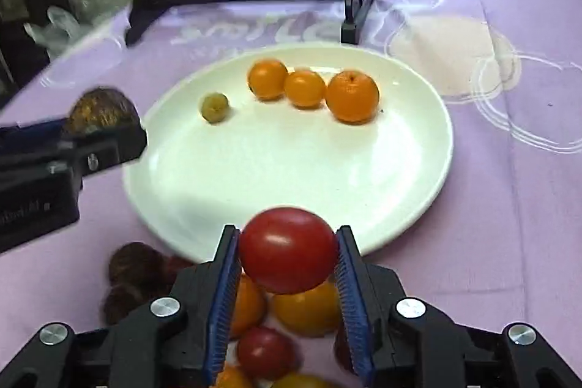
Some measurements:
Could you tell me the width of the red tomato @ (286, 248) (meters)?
It measures about 0.030 m.
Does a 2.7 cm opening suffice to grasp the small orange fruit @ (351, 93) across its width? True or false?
False
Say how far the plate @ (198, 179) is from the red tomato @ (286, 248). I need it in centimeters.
The distance is about 20.6 cm.
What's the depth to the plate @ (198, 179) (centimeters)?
I'd estimate 29.8 cm.
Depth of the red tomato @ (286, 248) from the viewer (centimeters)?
The depth is 10.5 cm.
